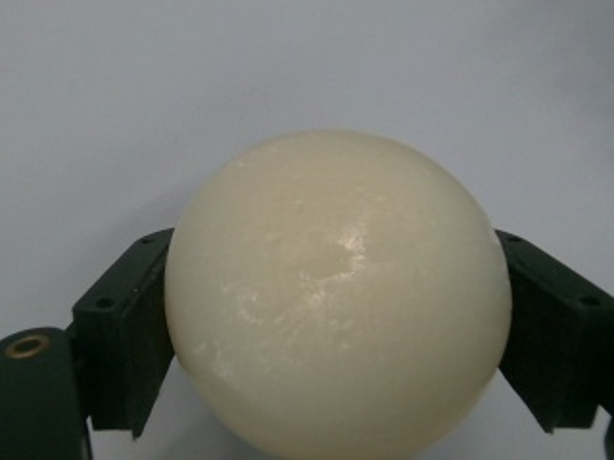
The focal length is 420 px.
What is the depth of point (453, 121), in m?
0.167
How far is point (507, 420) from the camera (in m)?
0.118
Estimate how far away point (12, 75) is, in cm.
17.3
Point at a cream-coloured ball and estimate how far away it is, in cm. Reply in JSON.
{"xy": [340, 290], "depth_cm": 6.7}
